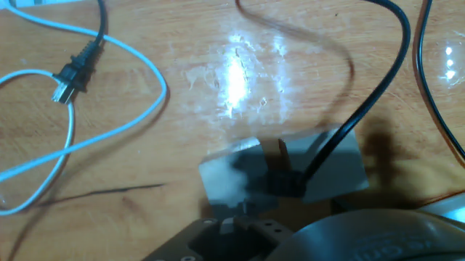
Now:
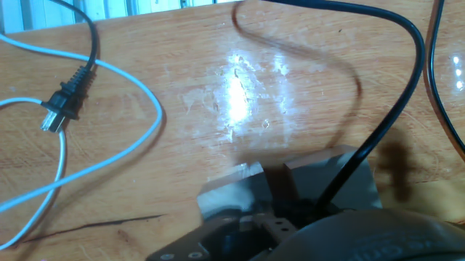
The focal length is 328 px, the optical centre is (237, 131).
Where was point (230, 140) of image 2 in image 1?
[229, 116]
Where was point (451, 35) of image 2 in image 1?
[440, 23]
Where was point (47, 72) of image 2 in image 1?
[57, 46]
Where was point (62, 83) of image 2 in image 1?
[72, 57]
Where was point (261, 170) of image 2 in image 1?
[258, 144]
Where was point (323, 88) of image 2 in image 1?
[318, 69]
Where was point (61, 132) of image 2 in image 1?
[70, 104]
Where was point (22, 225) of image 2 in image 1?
[32, 190]
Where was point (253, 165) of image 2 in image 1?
[251, 140]
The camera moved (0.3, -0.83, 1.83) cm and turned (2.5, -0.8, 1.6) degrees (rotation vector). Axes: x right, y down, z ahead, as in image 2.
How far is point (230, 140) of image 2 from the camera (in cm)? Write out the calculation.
Same point in image 1: (229, 116)
Lens distortion: small
Corrected for the turn = (229, 116) rotated by (-2.5, 0.8, -1.6) degrees = (233, 130)
Disparity in y = 130 − 140 = -10 px
Pixels from centre = 130 − 131 = -1 px
Depth = (focal length × move down − pixels from centre × move ahead) ÷ disparity = (328 × (-0.83) − (-1) × 1.83) ÷ (-10) = (-272.24 − (-1.83)) ÷ (-10) = -270.41 ÷ (-10) = 27.0 cm
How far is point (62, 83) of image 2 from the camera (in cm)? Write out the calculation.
Same point in image 1: (72, 57)
Lens distortion: small
Corrected for the turn = (72, 57) rotated by (-2.5, 0.8, -1.6) degrees = (77, 77)
Disparity in x = 77 − 62 = 15 px
Pixels from centre = 77 − 237 = -160 px
Depth = (focal length × move right − pixels from centre × move ahead) ÷ disparity = (328 × 0.3 − (-160) × 1.83) ÷ 15 = (98.4 − (-292.8)) ÷ 15 = 391.2 ÷ 15 = 26.1 cm
